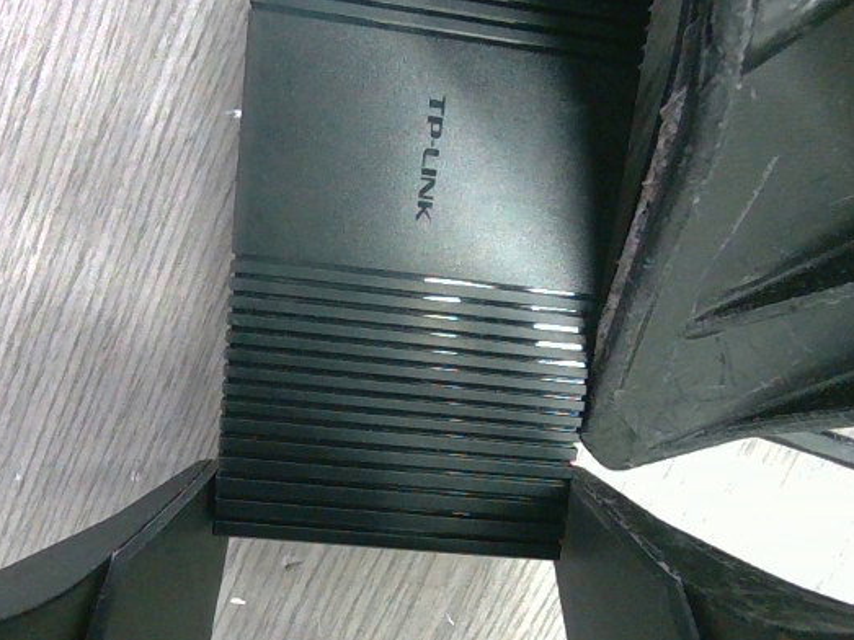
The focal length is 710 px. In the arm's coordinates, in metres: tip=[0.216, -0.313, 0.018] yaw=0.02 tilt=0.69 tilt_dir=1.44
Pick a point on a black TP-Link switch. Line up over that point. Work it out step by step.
Black TP-Link switch: pixel (410, 244)
Spot straight below the gripper: (384, 478)
Offset right in the picture ≈ 0.002 m
Offset up in the picture ≈ 0.048 m
Picture right, in the arm's axes = (cos(yaw), sin(yaw)) = (cos(0.02), sin(0.02)) = (1.000, 0.020)
Picture up, in the arm's axes = (-sin(yaw), cos(yaw)) = (-0.020, 1.000)
Move = offset right * picture right + offset up * picture up = 0.002 * (1.000, 0.020) + 0.048 * (-0.020, 1.000) = (0.001, 0.048) m
Goal = tip + move = (0.216, -0.313) + (0.001, 0.048) = (0.217, -0.265) m
Distance to move = sqrt(0.001^2 + 0.048^2) = 0.048 m
Lined up to begin with (within 0.02 m)? 0.048 >= 0.02, so no
